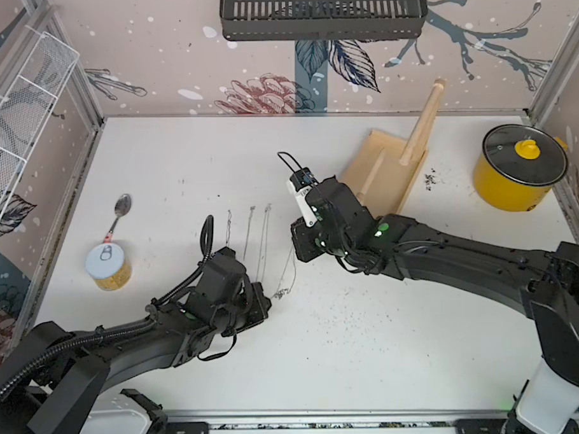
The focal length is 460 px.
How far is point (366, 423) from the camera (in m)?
0.779
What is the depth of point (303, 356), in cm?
84.5
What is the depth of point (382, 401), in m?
0.804
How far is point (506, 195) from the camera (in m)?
0.969
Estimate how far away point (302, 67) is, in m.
1.166
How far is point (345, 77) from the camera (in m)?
1.199
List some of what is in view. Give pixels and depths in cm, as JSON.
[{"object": "metal spoon", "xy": [123, 204], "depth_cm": 103.5}, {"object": "black hanging wire basket", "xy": [295, 5], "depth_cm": 106.9}, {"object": "yellow can with white lid", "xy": [105, 263], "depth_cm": 90.7}, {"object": "yellow pot with black lid", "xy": [518, 165], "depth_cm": 97.1}]
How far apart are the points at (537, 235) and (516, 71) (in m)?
0.425
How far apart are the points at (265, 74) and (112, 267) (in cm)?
58.2
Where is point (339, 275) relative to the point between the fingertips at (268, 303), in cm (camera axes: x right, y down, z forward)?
14.3, -4.3, 4.6
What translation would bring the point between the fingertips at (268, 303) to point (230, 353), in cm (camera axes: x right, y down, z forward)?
-5.4, 3.5, -14.3
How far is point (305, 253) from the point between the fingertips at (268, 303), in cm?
19.2
